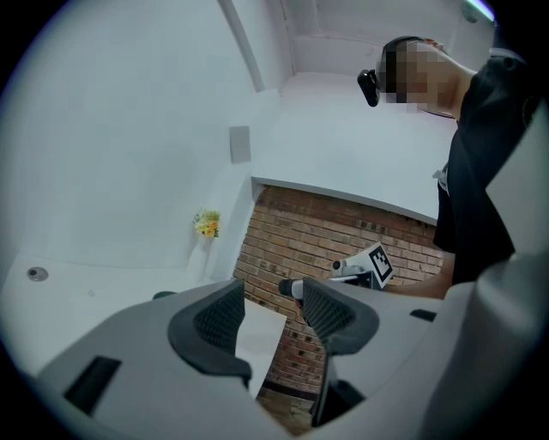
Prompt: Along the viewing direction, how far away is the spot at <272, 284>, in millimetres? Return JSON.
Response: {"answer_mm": 721}

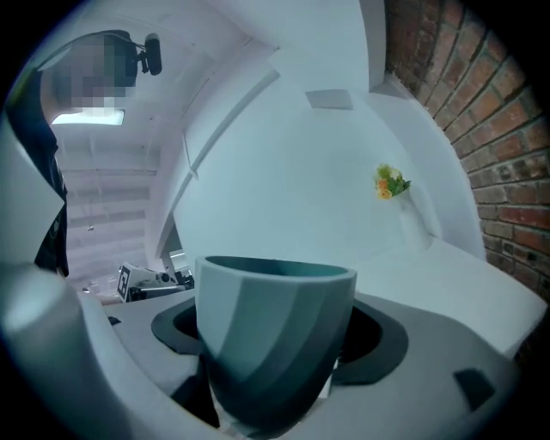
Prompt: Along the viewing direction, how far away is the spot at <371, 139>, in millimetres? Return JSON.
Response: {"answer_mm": 461}

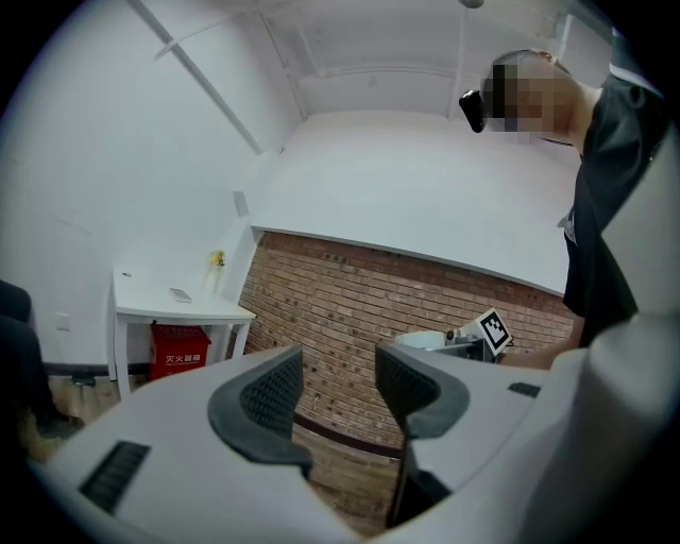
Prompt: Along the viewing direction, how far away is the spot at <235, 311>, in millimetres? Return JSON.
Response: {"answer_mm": 874}

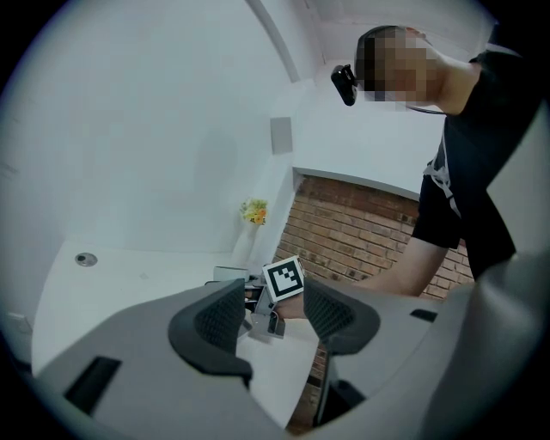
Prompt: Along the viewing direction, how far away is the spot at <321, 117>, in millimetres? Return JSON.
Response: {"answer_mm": 748}

